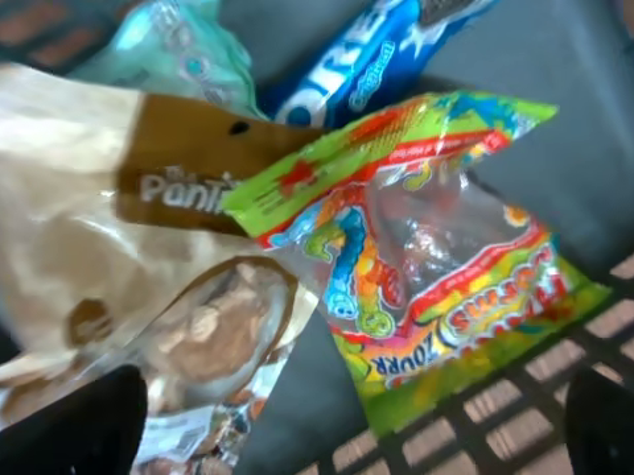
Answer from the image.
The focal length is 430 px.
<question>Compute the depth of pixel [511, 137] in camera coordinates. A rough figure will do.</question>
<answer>17 centimeters</answer>
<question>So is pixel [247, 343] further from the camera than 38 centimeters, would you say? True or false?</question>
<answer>false</answer>
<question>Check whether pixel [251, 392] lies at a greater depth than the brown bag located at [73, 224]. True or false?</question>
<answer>true</answer>
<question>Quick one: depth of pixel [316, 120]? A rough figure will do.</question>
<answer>18 centimeters</answer>
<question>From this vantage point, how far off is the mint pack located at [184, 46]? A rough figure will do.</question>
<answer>17 centimeters</answer>
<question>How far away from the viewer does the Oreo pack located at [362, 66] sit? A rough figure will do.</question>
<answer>18 centimeters</answer>
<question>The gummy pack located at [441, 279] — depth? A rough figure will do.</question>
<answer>20 centimeters</answer>
